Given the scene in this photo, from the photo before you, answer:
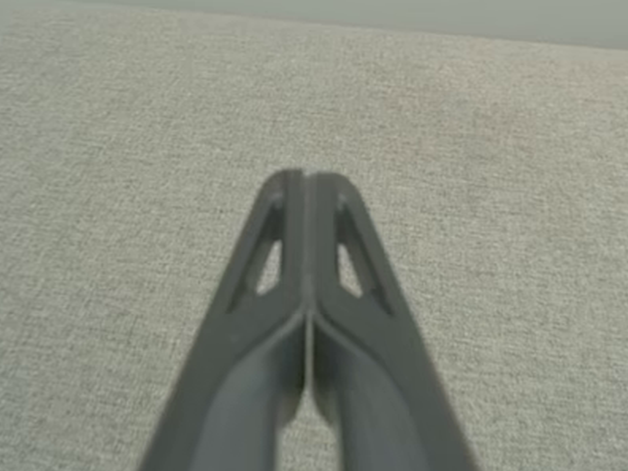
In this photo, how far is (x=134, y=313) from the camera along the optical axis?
27.3cm

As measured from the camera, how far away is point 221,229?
0.996ft

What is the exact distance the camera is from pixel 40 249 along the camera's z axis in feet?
0.958

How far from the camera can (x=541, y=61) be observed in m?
0.435

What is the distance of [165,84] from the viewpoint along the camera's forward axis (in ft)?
1.259

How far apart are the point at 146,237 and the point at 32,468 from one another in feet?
0.312

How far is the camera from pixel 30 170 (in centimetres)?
32.5

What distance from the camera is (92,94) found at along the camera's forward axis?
14.67 inches

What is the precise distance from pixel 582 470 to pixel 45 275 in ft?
0.614

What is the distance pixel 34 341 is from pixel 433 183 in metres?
0.169

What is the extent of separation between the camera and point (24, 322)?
0.880 feet

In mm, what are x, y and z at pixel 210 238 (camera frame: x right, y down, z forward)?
(-40, 1, 301)

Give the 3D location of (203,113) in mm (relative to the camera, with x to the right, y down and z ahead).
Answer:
(-52, -57, 363)

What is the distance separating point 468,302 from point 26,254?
0.162 metres

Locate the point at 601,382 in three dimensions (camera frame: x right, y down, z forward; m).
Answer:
(0.091, 0.046, 0.263)

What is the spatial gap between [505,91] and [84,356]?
0.249 metres

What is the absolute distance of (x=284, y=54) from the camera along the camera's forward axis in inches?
16.54
